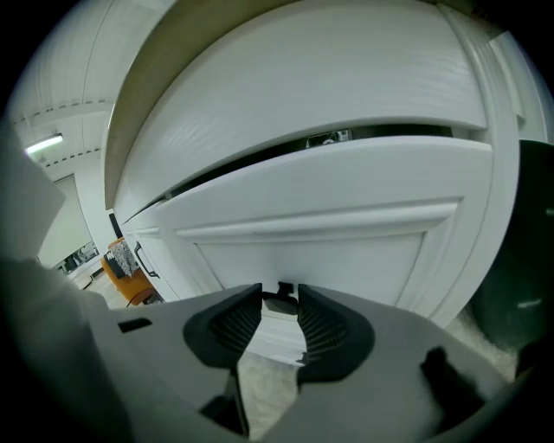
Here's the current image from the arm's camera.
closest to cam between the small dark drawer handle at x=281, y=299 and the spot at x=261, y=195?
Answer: The spot at x=261, y=195 is closer.
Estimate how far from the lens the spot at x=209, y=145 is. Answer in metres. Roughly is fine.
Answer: Somewhere near 0.07 metres.
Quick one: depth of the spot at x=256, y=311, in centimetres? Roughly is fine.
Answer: It's about 10 centimetres away.
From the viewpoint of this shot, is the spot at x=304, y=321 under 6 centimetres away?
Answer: no
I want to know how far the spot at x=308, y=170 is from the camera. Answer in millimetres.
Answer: The camera is 60 millimetres from the spot at x=308, y=170.
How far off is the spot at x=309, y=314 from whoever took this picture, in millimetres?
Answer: Looks like 86 millimetres.
